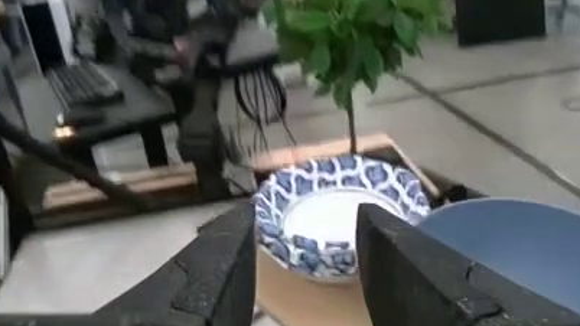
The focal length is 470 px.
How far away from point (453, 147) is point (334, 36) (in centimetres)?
234.5

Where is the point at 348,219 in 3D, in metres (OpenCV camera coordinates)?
(0.064, 0.063, 0.526)

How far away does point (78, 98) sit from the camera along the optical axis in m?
1.291

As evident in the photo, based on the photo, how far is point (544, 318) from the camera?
59 mm

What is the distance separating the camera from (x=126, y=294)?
0.064 meters

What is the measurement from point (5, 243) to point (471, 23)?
4.331 meters

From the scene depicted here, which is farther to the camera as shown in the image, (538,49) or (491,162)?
(538,49)

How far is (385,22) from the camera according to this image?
0.557 meters

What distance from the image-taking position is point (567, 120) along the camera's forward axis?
9.588ft

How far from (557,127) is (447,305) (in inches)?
126.81

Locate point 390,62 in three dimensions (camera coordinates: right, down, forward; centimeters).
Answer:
(12.9, -13.0, 60.5)

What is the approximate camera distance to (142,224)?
883 millimetres

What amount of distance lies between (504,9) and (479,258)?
451.2 cm

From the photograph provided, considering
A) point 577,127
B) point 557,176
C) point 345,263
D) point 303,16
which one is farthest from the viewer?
point 577,127

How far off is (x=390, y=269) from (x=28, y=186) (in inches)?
39.37

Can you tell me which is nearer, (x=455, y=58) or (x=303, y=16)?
(x=303, y=16)

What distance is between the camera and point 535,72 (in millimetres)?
3674

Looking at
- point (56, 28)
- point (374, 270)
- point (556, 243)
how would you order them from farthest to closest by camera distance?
1. point (56, 28)
2. point (556, 243)
3. point (374, 270)

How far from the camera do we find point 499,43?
437.0 cm

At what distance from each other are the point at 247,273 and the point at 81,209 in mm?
936

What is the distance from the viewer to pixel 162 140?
1.268 meters

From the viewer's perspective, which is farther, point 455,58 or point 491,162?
point 455,58

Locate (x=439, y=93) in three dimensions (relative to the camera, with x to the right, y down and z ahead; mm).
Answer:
(1117, -528, 3527)
